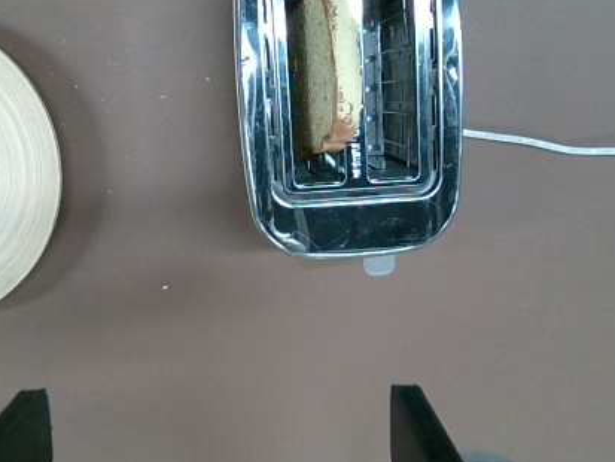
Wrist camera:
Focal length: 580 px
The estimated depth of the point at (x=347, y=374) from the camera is 63.1 cm.
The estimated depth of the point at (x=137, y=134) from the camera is 55.9 cm.
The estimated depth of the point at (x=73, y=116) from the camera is 55.1 cm.
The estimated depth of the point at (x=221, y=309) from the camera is 60.4 cm.
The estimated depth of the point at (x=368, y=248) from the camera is 41.5 cm.
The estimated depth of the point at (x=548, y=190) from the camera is 60.5 cm.
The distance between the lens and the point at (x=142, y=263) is 58.8 cm.
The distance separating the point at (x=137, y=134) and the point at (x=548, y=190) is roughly 42.0 cm.
